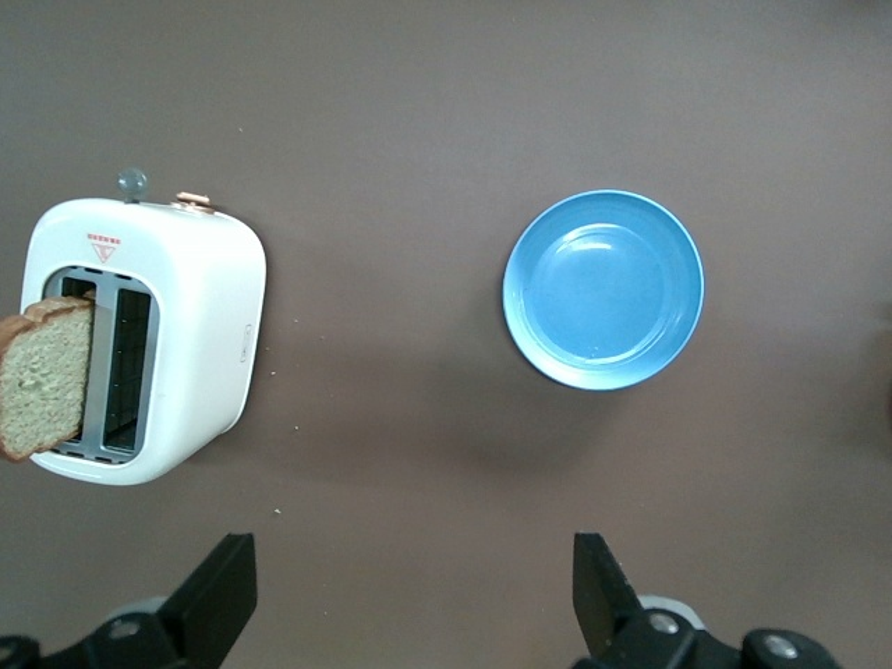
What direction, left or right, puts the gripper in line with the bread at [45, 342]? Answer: Should be left.
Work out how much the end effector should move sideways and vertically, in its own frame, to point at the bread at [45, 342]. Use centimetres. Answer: Go 26.9 cm left and 4.3 cm up.
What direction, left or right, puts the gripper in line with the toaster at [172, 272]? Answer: Should be left.
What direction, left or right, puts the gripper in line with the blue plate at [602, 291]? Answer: Should be right.
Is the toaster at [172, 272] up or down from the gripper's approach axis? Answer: The gripper should go up.
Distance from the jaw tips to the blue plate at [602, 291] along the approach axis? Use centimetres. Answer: About 39.4 cm.
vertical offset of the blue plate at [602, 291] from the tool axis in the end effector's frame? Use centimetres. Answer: It's 7.7 cm up.
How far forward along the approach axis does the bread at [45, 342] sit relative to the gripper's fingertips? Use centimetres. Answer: About 20.7 cm along the axis.
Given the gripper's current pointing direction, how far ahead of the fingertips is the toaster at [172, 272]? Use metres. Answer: Roughly 0.240 m ahead of the tips.
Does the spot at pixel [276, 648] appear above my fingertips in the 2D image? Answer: No.
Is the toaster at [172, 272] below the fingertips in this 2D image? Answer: No.
